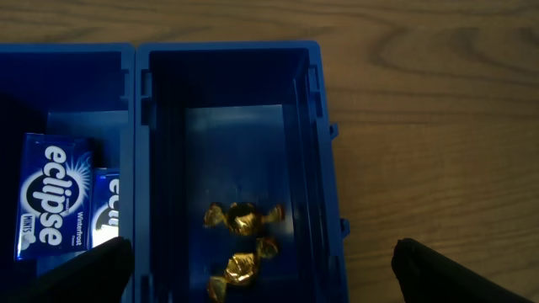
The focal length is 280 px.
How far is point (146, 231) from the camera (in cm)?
12.6
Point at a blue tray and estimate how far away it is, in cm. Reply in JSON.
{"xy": [217, 135], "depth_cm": 22.2}
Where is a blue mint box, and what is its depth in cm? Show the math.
Pixel: (55, 192)
Edges: (51, 255), (59, 136)
Apparent size = √((59 - 51)² + (255 - 136)²) = 119 px
Physical size ≈ 7.6 cm
Distance = focal length · physical size / apparent size = 280 · 7.6 / 119 = 17.9 cm
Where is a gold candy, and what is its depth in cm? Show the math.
Pixel: (244, 220)
Edges: (204, 219), (283, 219)
Apparent size = 283 - 204 = 79 px
Physical size ≈ 5.9 cm
Distance = focal length · physical size / apparent size = 280 · 5.9 / 79 = 20.9 cm
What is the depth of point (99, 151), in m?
0.206
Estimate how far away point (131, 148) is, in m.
0.132
